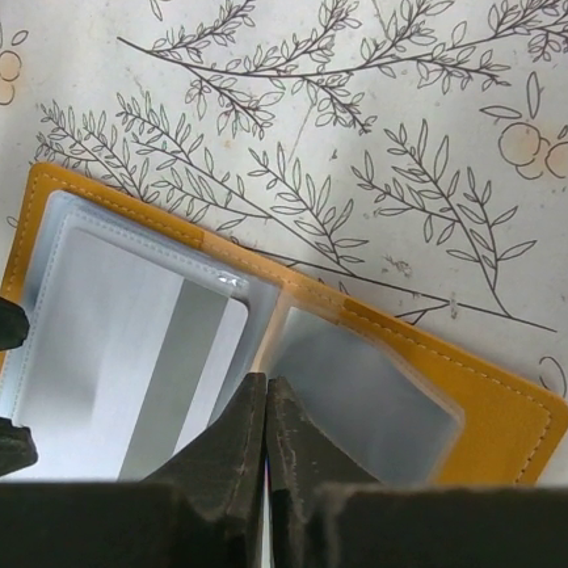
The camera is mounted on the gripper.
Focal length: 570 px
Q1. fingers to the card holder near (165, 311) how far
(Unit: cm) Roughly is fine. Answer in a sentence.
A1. The distance from the fingertips to the card holder near (165, 311) is 4 centimetres.

